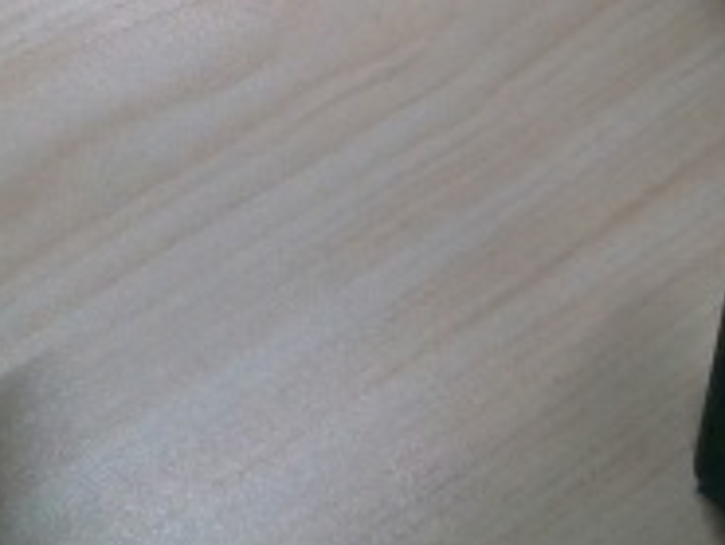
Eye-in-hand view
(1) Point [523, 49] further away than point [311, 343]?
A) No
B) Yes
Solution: B
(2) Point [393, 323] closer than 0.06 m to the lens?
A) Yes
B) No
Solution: B
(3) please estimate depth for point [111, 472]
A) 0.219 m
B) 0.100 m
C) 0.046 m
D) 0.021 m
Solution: B
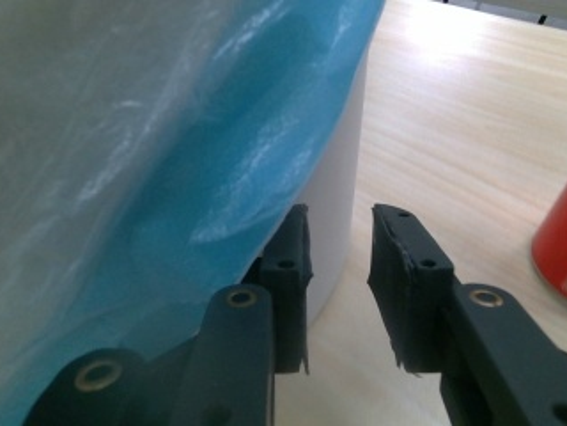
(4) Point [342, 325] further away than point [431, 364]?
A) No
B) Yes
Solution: B
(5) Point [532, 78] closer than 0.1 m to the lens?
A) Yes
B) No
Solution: B
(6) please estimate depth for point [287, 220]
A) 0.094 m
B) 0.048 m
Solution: A
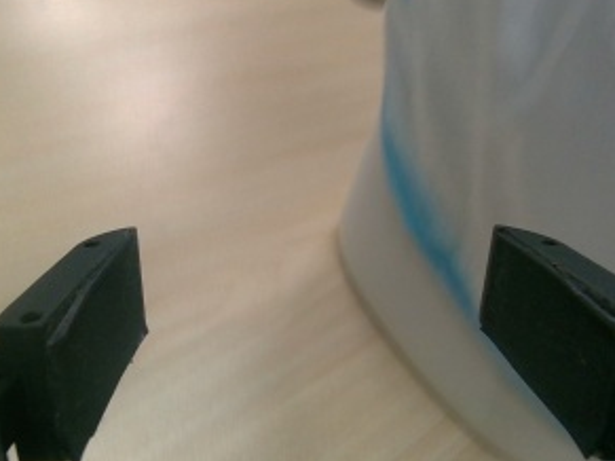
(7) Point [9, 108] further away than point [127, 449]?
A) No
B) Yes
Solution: B
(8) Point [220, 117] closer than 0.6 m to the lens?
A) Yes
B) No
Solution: A
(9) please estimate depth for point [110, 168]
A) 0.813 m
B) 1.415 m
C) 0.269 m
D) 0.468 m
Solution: C
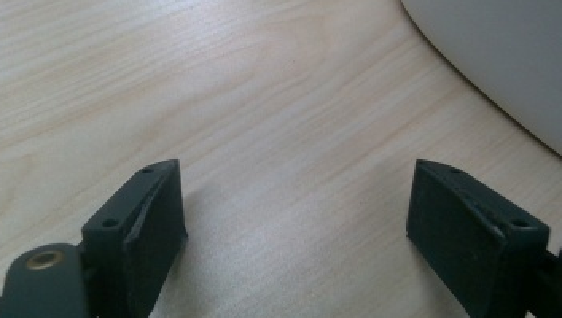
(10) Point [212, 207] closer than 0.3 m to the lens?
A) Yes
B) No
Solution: A
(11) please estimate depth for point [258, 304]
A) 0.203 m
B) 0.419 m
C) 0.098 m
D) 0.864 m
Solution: C
